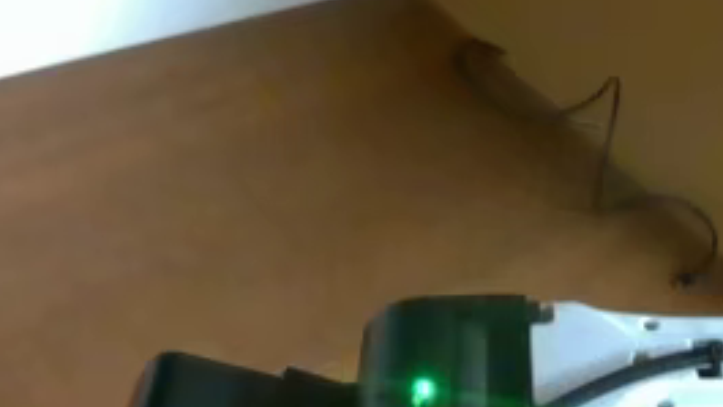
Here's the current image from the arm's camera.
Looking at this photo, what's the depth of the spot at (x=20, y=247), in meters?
Approx. 0.743 m
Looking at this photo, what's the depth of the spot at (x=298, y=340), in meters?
Approx. 0.758 m
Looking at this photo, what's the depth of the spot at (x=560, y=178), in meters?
Approx. 1.029 m
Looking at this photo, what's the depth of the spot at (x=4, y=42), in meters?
Approx. 0.845 m
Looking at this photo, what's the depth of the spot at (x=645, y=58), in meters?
Approx. 1.022 m
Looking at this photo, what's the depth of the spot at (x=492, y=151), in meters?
Approx. 1.028 m
